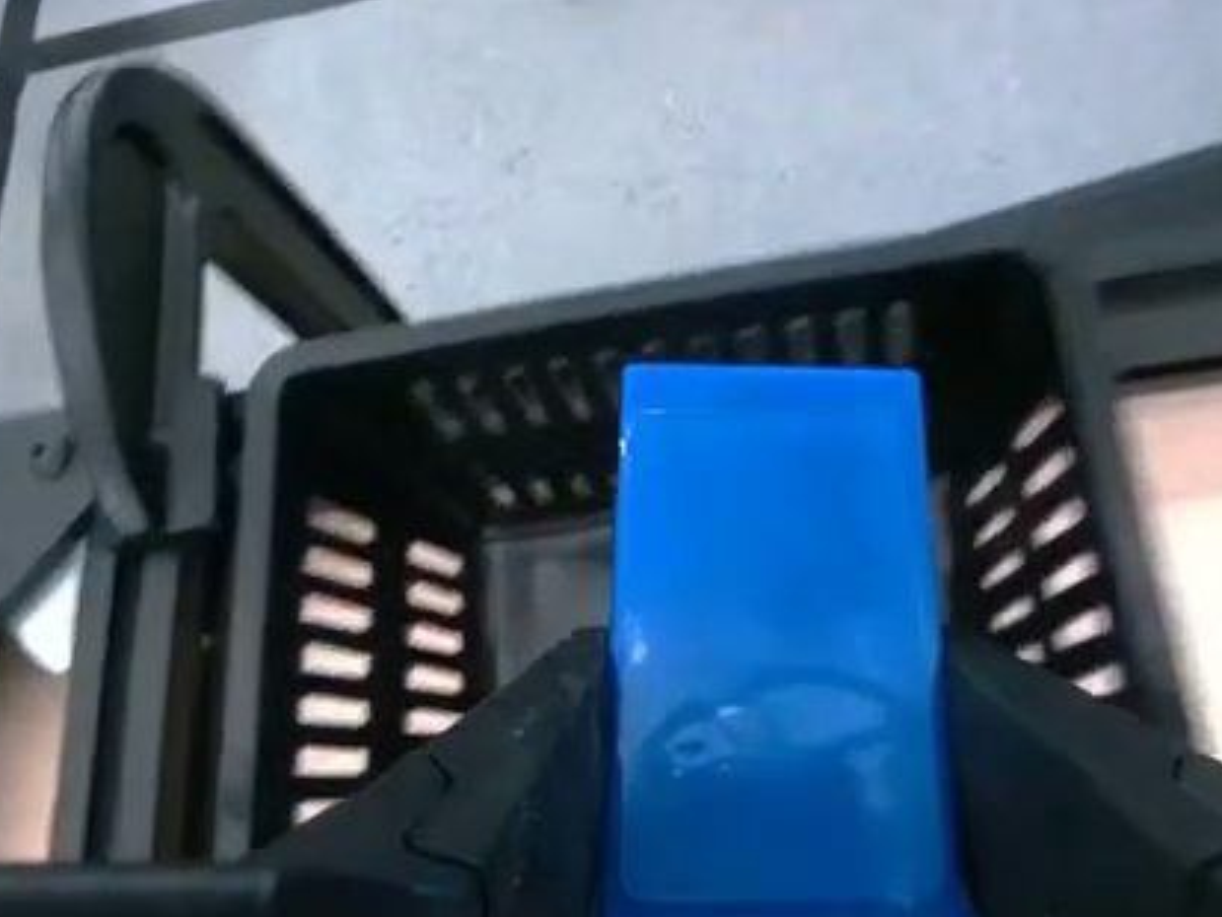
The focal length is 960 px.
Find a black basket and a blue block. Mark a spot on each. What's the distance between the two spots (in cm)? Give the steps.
Black basket: pixel (1022, 394), depth ≈ 12.5 cm
Blue block: pixel (767, 661), depth ≈ 9.7 cm
Gap in the image plane ≈ 4.7 cm
Depth gap = 12.5 − 9.7 = 2.8 cm
Distance = √(gap in the image plane² + depth gap²) = √(4.7² + 2.8²) = 5.5 cm
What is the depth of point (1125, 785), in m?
0.068
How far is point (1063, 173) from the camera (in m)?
1.089
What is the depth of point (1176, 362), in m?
0.153
